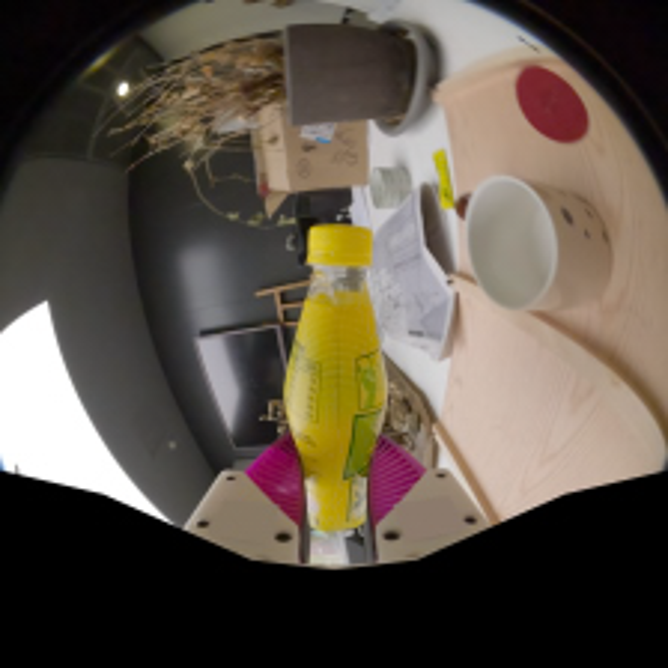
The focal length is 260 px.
Prompt: Could you estimate how far point [454, 448] is from the camera?
Response: About 0.378 metres.

Prompt: Now find how far point [174, 418] is from point [162, 222].
Response: About 2.228 metres.

Prompt: Give me the range from the camera to point [293, 120].
Response: About 0.277 metres.

Prompt: what depth is point [159, 243] at
Response: About 2.055 metres.

Prompt: Estimate depth: point [532, 398].
Response: About 0.205 metres.

Prompt: what is distance of point [174, 418] to the camera
Response: About 2.584 metres.

Prompt: Identify the one closer to the camera: point [162, 222] or point [484, 317].
Response: Point [484, 317].

